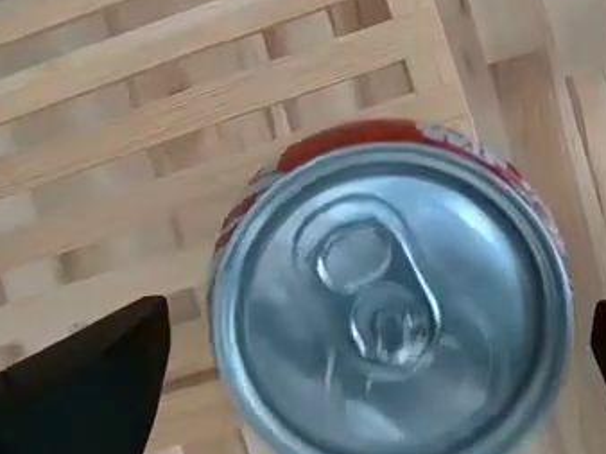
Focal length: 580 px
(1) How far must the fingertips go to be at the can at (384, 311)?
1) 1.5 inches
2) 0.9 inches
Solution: 2)
